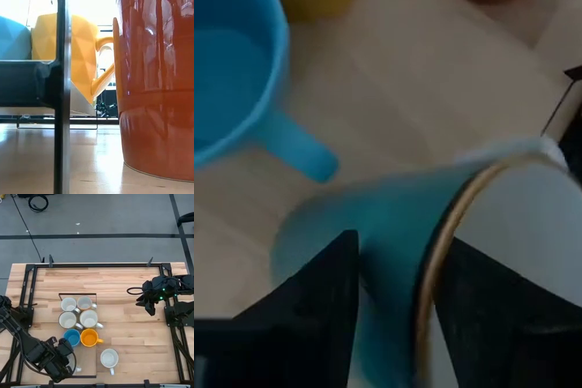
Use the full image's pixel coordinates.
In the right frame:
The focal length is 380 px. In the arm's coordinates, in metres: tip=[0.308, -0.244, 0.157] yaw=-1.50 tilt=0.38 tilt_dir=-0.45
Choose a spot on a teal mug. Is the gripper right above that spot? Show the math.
Teal mug: at (390, 240)
Where the gripper would land: (398, 249)
Gap right in the picture ≈ -0.007 m
Gap up in the picture ≈ 0.005 m
Picture right, in the arm's axes = (cos(yaw), sin(yaw)) = (cos(-1.50), sin(-1.50)) = (0.071, -0.997)
Picture up, in the arm's axes = (-sin(yaw), cos(yaw)) = (0.997, 0.071)
Move = gap right * picture right + gap up * picture up = -0.007 * (0.071, -0.997) + 0.005 * (0.997, 0.071) = (0.004, 0.007) m
Goal = tip + move = (0.308, -0.244) + (0.004, 0.007) = (0.312, -0.237) m
Length of the move = sqrt(0.004^2 + 0.007^2) = 0.008 m
Lined up (within 0.02 m)? 0.008 < 0.02, so yes
